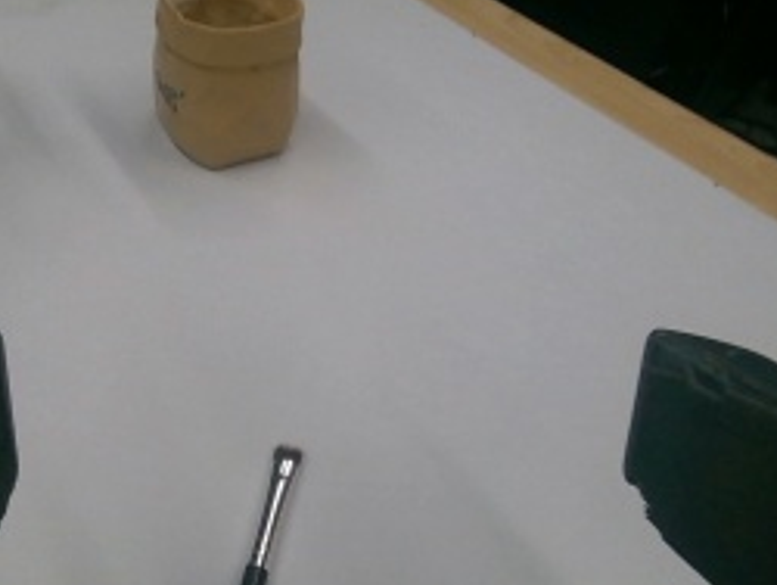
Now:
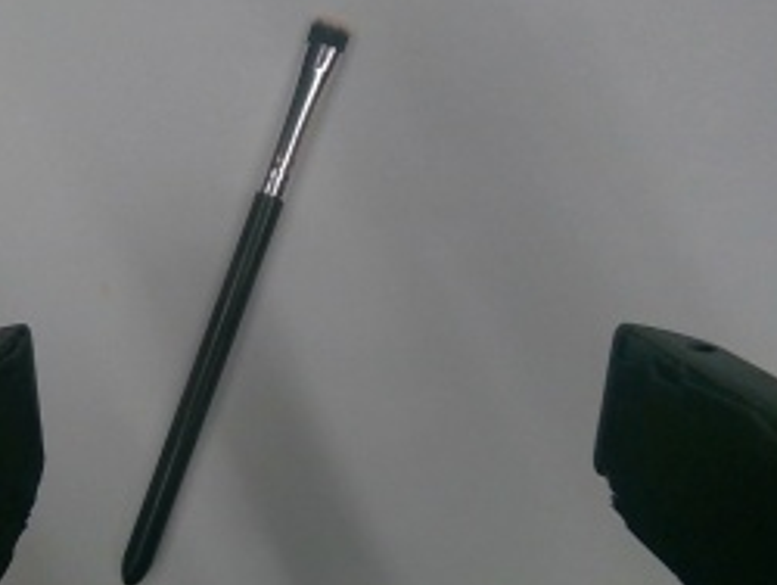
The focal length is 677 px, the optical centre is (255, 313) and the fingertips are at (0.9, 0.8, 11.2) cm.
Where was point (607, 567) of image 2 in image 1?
out of view
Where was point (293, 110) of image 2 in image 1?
[268, 505]
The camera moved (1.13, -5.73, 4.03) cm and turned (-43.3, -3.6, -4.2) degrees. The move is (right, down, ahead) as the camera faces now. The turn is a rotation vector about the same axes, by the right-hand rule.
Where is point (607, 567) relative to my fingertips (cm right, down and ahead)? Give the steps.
Same point in image 1: out of view, so can't triangulate
Depth by eye ~ 17.3 cm
Right of the camera ~ 9.1 cm
Down from the camera ~ 6.6 cm
Offset = (right, down, depth) - fingertips = (9.1, 6.6, 17.3) - (0.9, 0.8, 11.2) = (8.2, 5.8, 6.1) cm
Would the fingertips close on that exact spot? no
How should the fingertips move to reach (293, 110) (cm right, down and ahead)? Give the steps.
Same point in image 1: (268, 505)
Lens distortion: small
Without the rotation = (268, 505) rotated by (43.3, 3.6, 4.2) degrees = (321, -36)
Disparity in y = -36 - 110 = -146 px
Pixels from centre = -36 - 313 = -349 px
Depth = (focal length * move down - pixels from centre * move ahead) / disparity = (677 * (-5.73) - (-349) * 4.03) / (-146) = (-3879.21 - (-1406.47)) / (-146) = -2472.74 / (-146) = 16.9 cm
Right of the camera = (x - centre x) * depth / focal length = (293 - 255) * 16.9 / 677 = 0.9 cm
Down from the camera = (y - centre y) * depth / focal length = (110 - 313) * 16.9 / 677 = -5.1 cm
Offset = (right, down, depth) - fingertips = (0.9, -5.1, 16.9) - (0.9, 0.8, 11.2) = (0.0, -5.9, 5.7) cm
Would the fingertips close on that exact spot? no
